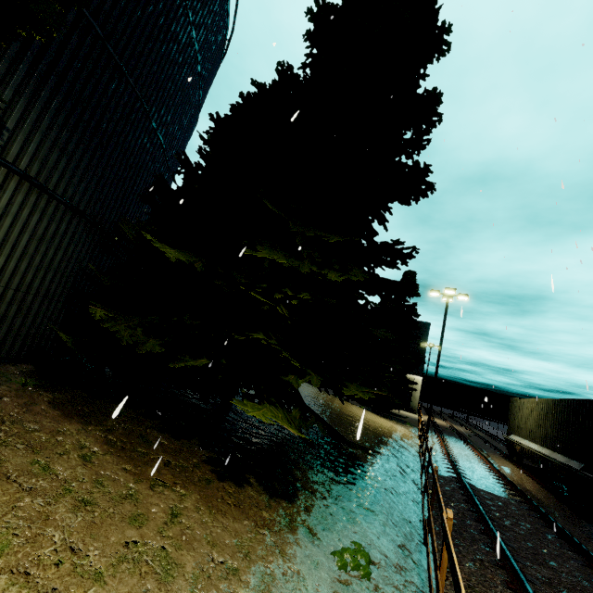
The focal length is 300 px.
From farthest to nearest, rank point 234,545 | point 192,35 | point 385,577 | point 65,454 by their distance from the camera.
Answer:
point 192,35 → point 385,577 → point 65,454 → point 234,545

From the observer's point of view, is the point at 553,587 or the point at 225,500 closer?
the point at 225,500

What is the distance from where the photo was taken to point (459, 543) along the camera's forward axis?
5.93 m

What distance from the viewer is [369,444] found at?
34.3ft

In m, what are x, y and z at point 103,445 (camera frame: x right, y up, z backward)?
(-2.71, -2.08, -4.15)

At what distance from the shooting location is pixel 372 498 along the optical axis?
19.0 ft

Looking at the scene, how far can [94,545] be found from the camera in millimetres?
2676

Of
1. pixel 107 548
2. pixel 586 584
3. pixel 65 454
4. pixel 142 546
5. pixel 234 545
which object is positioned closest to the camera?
pixel 107 548

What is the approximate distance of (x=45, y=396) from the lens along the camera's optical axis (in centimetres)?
475

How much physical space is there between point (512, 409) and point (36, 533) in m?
25.7

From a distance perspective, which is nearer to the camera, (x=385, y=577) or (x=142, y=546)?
(x=142, y=546)

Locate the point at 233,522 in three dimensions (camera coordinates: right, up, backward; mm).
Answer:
(-793, -2859, -3758)

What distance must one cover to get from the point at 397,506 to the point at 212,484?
420 centimetres

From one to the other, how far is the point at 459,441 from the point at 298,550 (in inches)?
956

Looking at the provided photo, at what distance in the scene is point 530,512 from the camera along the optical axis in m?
9.17

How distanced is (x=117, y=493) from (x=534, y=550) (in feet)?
27.9

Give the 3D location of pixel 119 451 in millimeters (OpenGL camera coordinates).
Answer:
(-2490, -2178, -4160)

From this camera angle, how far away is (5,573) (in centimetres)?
217

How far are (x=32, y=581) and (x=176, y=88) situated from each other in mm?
10066

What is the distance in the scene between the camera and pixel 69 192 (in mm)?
5703

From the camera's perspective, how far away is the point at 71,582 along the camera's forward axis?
90.7 inches

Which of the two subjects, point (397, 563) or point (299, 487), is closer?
point (397, 563)

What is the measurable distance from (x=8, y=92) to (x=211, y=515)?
22.0ft
